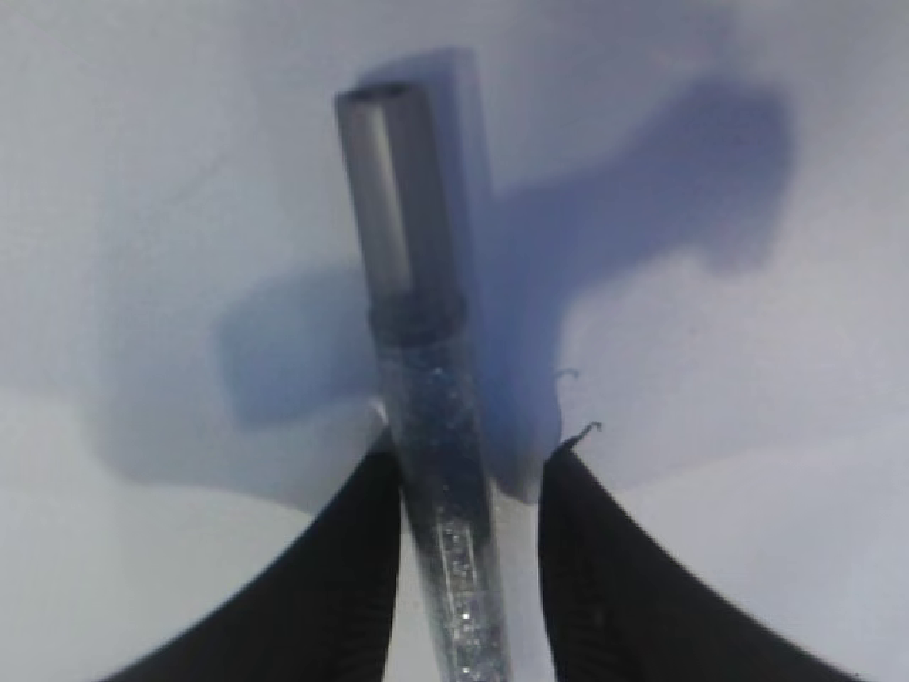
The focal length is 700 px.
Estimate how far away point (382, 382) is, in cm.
10.3
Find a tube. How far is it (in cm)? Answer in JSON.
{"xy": [438, 471], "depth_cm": 10.7}
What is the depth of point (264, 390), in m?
0.11
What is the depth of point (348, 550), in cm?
8.7
